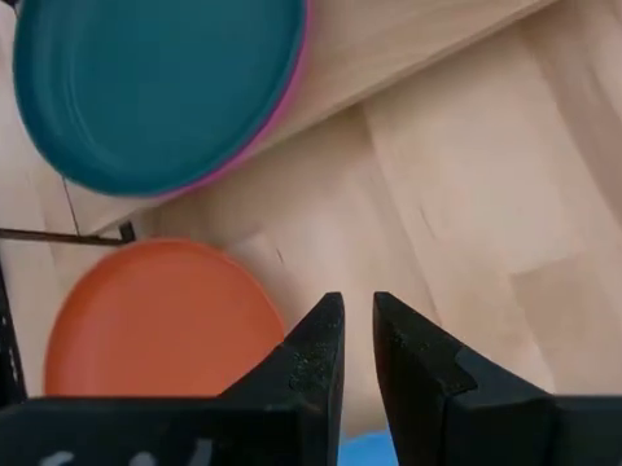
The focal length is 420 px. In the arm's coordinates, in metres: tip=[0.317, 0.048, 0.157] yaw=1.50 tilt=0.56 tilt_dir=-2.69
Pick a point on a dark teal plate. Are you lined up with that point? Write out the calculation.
Dark teal plate: at (153, 78)
Where the gripper would land: (418, 294)
Offset right in the image ≈ -0.153 m
Offset up in the image ≈ 0.133 m
Image right, in the arm's axes = (cos(yaw), sin(yaw)) = (cos(1.50), sin(1.50)) = (0.071, 0.997)
Image up, in the arm's axes = (-sin(yaw), cos(yaw)) = (-0.997, 0.071)
Move = offset right × image right + offset up × image up = -0.153 × (0.071, 0.997) + 0.133 × (-0.997, 0.071) = (-0.143, -0.143) m
New position = tip + move = (0.317, 0.048) + (-0.143, -0.143) = (0.174, -0.095) m
Distance to move = √((-0.143)² + (-0.143)²) = 0.202 m
Lined up (within 0.02 m)? 0.202 ≥ 0.02, so no
